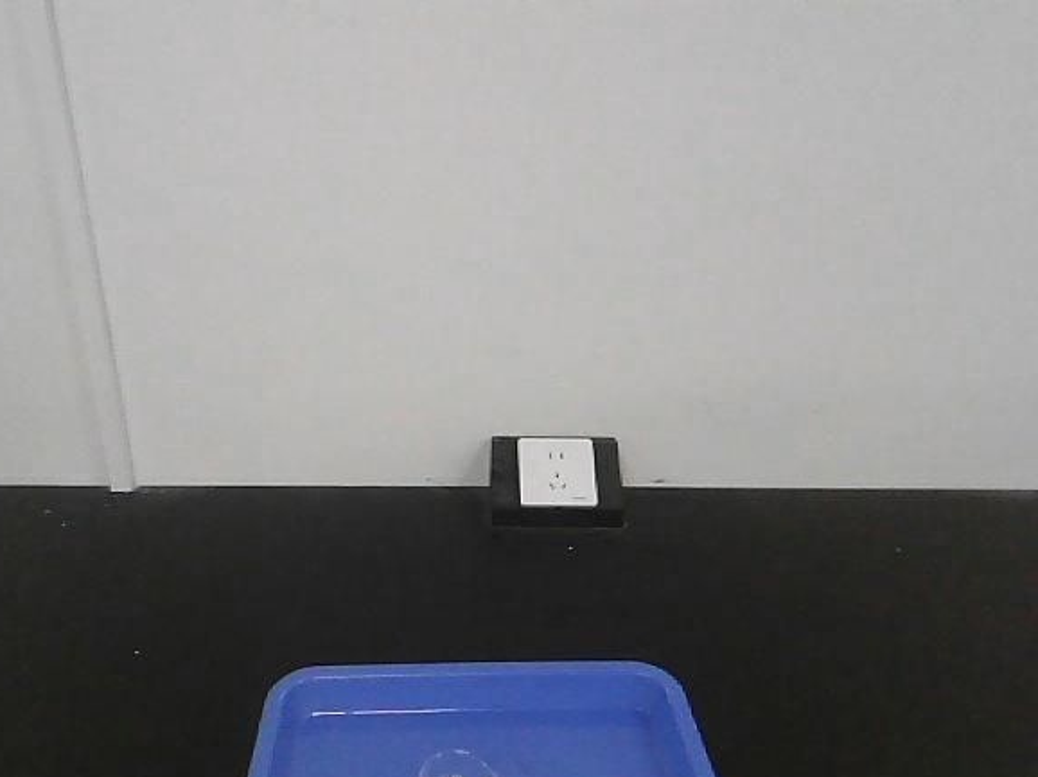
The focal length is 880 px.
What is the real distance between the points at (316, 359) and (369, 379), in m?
0.06
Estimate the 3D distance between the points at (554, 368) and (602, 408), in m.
0.07
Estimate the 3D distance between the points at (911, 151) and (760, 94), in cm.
16.9
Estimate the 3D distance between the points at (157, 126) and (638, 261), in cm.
51.6
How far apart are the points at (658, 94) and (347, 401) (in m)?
0.47
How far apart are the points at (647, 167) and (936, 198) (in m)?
0.30
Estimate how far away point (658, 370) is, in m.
0.99
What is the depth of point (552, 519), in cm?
97.2
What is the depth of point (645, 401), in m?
1.01
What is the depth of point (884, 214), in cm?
92.7
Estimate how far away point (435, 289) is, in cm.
96.2
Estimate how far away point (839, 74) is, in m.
0.87
